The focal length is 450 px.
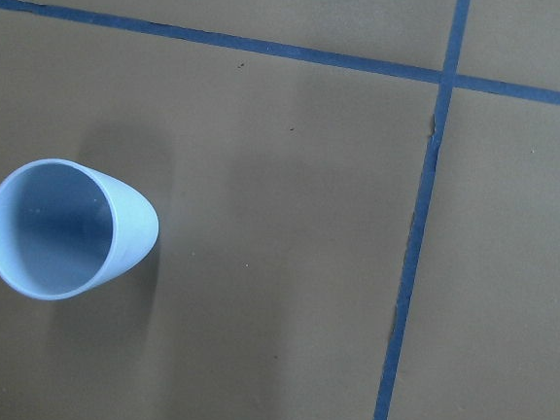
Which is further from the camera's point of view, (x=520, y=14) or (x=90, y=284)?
(x=520, y=14)

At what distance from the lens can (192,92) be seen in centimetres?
35.2

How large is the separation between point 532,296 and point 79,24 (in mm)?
409

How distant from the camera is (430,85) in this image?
1.115ft

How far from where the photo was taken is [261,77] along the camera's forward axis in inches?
13.73

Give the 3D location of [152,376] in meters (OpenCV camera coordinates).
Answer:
(-0.099, 0.129, 0.350)

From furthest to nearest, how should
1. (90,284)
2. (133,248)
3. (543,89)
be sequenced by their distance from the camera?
1. (543,89)
2. (133,248)
3. (90,284)

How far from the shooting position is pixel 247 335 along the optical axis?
0.35 meters

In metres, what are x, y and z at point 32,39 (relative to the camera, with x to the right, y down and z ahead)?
(-0.200, -0.138, 0.363)

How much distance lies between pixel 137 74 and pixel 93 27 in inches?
2.09

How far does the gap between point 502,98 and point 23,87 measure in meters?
0.38

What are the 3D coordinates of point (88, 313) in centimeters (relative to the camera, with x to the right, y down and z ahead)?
(-15.0, 8.1, 35.5)

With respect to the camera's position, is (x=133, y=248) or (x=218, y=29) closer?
(x=133, y=248)

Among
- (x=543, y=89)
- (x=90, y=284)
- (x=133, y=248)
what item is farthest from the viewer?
(x=543, y=89)

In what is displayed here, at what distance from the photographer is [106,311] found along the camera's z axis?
0.35m

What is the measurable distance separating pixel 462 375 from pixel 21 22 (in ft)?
1.45

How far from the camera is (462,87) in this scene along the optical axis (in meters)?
0.34

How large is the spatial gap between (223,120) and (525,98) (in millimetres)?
229

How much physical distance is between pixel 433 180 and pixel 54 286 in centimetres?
26.8

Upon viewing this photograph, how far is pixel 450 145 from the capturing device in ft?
1.11

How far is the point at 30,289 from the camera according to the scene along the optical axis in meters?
0.25

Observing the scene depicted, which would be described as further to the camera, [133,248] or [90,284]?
[133,248]

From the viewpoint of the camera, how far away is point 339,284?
0.34m
